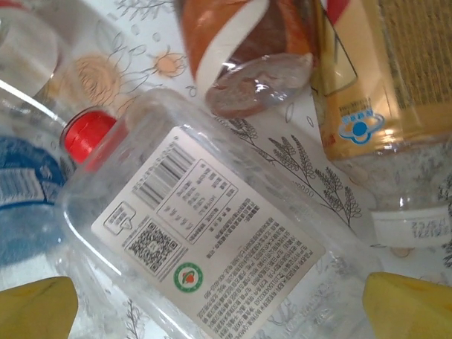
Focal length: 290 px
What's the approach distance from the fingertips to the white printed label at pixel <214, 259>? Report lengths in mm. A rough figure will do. Around 29mm
